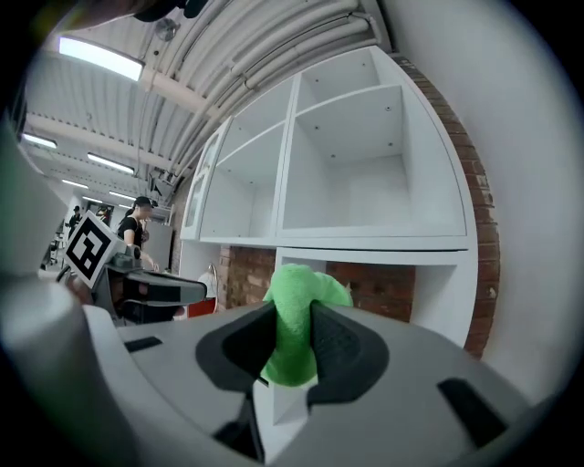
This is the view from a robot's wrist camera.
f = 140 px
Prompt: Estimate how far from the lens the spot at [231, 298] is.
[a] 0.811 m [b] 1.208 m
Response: [a] 0.811 m

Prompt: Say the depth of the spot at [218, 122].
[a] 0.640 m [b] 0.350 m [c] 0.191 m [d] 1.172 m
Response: [d] 1.172 m

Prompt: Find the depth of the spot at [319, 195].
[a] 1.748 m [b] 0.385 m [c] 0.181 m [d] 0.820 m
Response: [b] 0.385 m

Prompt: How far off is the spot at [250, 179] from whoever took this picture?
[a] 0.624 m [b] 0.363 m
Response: [a] 0.624 m

